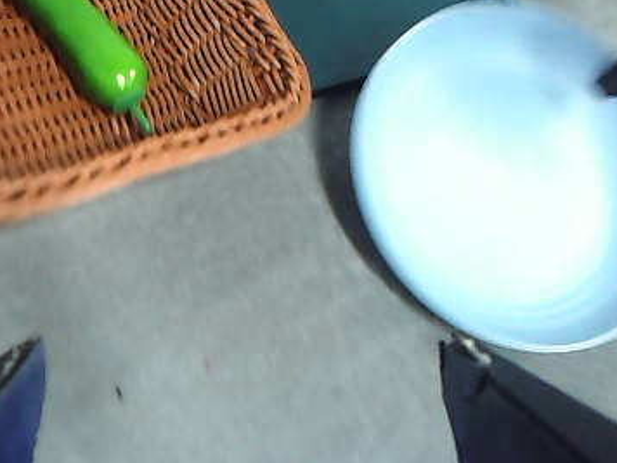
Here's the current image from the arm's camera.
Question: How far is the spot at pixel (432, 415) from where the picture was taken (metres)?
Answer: 0.401

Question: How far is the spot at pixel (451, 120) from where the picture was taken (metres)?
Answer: 0.495

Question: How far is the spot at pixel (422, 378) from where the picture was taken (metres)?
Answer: 0.409

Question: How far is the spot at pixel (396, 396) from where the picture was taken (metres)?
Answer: 0.398

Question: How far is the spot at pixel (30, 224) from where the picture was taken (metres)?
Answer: 0.355

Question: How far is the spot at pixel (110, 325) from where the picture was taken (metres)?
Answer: 0.351

